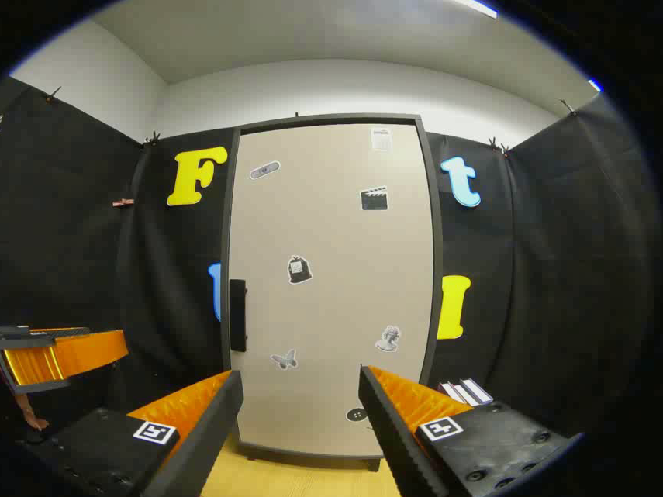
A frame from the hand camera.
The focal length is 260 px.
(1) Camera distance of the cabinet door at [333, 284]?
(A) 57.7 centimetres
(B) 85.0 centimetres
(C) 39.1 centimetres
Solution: (C) 39.1 centimetres
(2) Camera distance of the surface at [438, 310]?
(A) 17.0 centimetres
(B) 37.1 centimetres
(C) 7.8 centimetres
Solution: (B) 37.1 centimetres
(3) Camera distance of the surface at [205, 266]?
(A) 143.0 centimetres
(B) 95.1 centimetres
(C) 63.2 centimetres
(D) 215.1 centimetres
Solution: (B) 95.1 centimetres
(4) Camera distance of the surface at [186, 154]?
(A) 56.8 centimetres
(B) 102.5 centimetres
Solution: (B) 102.5 centimetres
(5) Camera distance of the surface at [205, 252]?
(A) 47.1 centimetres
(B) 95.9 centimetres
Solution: (B) 95.9 centimetres
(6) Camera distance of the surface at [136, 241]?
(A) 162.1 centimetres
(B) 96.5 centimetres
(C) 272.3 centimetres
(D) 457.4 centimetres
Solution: (B) 96.5 centimetres
